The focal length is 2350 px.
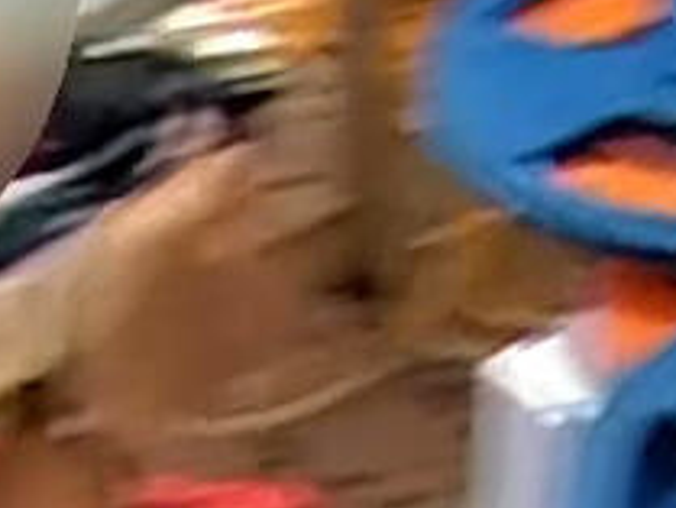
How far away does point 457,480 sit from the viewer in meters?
1.712

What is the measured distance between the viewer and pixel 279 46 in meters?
1.860

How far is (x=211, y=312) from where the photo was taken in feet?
5.875

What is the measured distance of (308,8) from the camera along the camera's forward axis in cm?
185.9

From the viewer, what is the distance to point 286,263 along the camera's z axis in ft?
5.828

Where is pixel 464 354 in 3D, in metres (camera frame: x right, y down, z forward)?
(0.095, 0.075, 1.760)

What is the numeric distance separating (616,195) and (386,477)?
1.642ft

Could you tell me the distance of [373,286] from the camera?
1856mm

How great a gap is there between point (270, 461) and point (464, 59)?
0.506 metres

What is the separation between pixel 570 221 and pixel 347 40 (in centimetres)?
67.2

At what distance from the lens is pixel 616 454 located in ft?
3.502

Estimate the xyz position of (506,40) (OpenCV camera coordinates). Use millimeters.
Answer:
(94, -120, 1319)

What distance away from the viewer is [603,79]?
130.5 centimetres

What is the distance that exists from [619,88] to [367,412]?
514 mm

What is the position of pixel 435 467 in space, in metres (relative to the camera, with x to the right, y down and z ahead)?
(0.071, 0.156, 1.713)

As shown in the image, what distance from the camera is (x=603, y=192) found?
1.260 meters
